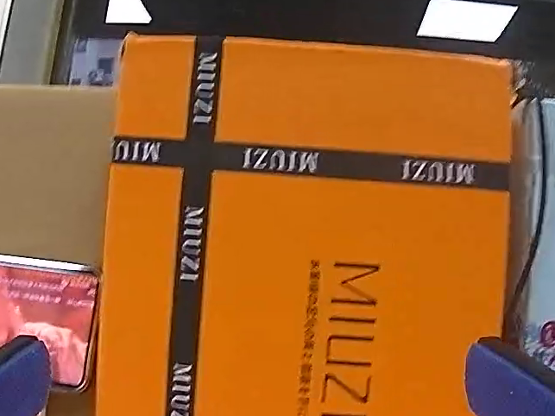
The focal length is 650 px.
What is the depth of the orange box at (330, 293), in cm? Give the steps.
Actual span ~ 20.9 cm
Edges: (103, 281), (502, 303)
Span in pixels = sqrt((502 - 103)**2 + (303 - 281)**2) = 400 px
Distance = focal length * actual span / span in pixels = 650 * 20.9 / 400 = 34.0 cm
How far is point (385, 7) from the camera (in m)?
3.773
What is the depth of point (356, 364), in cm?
31.7
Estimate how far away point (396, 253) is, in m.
0.321
